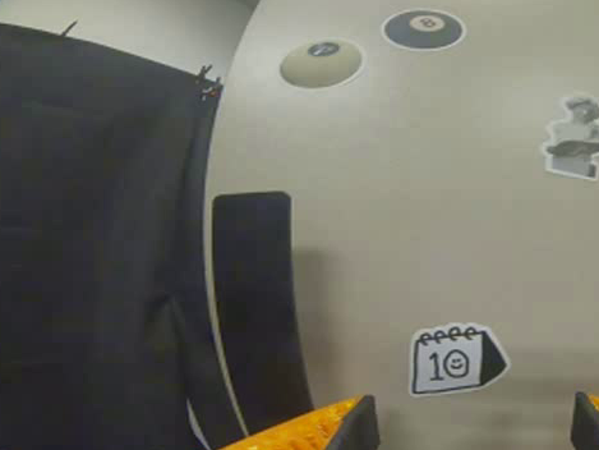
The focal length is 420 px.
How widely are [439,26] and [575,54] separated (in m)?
0.08

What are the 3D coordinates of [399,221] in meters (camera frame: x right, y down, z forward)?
(0.043, -0.002, 0.173)

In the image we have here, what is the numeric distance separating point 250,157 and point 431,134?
8.7 cm

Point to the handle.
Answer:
(254, 302)

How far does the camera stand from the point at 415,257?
0.17 meters

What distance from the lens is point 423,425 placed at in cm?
15.7

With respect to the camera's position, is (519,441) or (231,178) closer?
(519,441)

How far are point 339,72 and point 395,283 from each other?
12.5 centimetres

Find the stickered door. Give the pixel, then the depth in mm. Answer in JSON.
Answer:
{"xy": [523, 238], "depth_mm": 156}

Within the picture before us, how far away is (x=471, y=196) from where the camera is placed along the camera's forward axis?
16.6 centimetres

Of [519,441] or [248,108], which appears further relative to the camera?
[248,108]

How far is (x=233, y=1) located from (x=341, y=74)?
2.26 m

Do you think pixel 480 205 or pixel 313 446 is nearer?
pixel 313 446

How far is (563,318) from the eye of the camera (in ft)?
0.47

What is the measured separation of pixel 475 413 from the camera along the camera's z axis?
0.15m

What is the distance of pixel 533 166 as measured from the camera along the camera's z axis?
0.16 m

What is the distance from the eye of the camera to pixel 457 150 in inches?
6.80

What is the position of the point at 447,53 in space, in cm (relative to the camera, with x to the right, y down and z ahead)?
(6.8, -10.4, 18.9)

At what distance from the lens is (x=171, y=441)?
89.0cm
